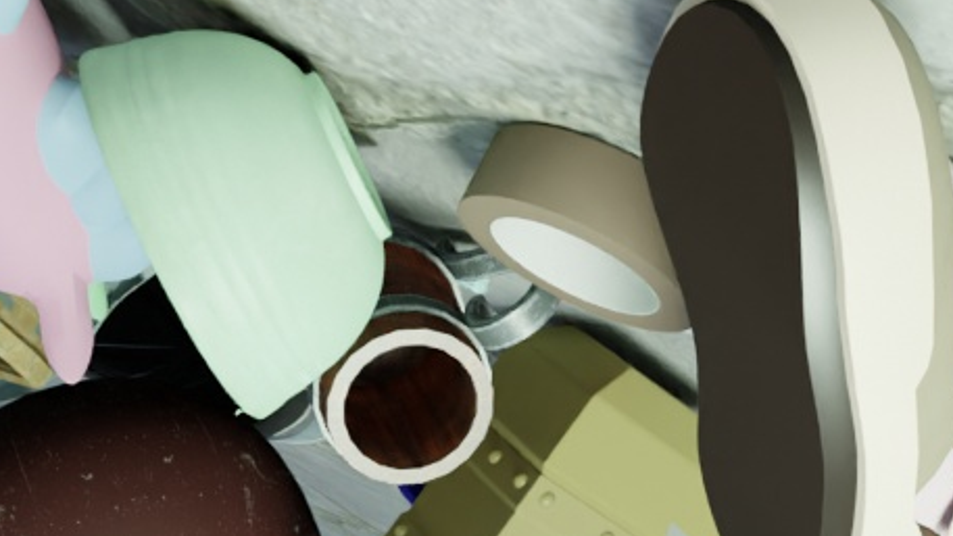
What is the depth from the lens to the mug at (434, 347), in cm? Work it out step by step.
Edge pixels: (486, 252), (361, 475)
Actual size across the line of sight ≈ 10.6 cm
Size in the image = sqrt((486 - 361)^2 + (475 - 252)^2) = 256 px
Focal length ≈ 1910 px
Distance = focal length * actual size / size in the image = 1910 * 10.6 / 256 = 79.1 cm
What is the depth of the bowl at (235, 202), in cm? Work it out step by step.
Edge pixels: (147, 36), (306, 389)
Actual size across the line of sight ≈ 14.3 cm
Size in the image = sqrt((306 - 147)^2 + (389 - 36)^2) = 387 px
Distance = focal length * actual size / size in the image = 1910 * 14.3 / 387 = 70.6 cm
